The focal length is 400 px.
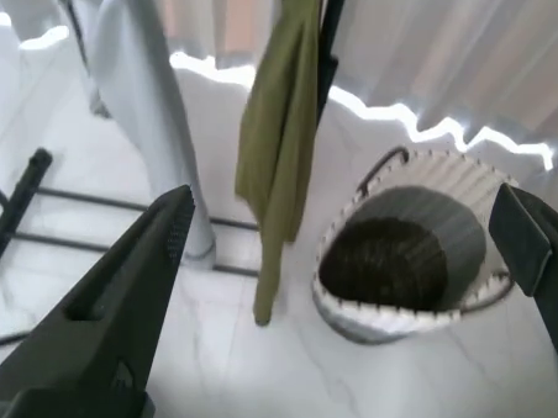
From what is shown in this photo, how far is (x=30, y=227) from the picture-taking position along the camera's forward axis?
115.3cm

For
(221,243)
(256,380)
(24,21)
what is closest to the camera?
(256,380)

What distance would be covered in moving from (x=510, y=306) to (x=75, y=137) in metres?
1.47

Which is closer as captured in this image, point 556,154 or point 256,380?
point 256,380

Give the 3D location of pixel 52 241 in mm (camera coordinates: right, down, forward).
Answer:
(-615, 87, 1139)

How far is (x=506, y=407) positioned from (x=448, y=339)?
0.23 meters

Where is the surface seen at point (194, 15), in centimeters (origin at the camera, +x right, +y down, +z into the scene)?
(-27.0, -62.9, 131.0)

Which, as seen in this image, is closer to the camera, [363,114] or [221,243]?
[221,243]

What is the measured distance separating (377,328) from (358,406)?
0.35m

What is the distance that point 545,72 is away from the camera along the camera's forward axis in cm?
118.4

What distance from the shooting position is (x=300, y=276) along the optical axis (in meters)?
1.18

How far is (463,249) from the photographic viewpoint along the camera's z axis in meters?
1.02

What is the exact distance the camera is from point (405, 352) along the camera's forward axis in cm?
110.4

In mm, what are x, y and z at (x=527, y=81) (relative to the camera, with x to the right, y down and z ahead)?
(815, -417, 1226)

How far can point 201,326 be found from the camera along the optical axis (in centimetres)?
108.3

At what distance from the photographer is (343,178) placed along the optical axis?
1.35 meters

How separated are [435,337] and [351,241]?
1.233 feet

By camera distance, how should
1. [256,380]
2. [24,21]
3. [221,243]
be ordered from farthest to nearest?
[24,21], [221,243], [256,380]

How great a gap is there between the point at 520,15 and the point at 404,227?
2.227ft

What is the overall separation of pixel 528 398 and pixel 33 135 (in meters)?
1.67

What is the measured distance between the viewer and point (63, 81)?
1.40 meters

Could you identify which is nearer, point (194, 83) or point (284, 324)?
point (284, 324)

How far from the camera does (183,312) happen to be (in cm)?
109.3
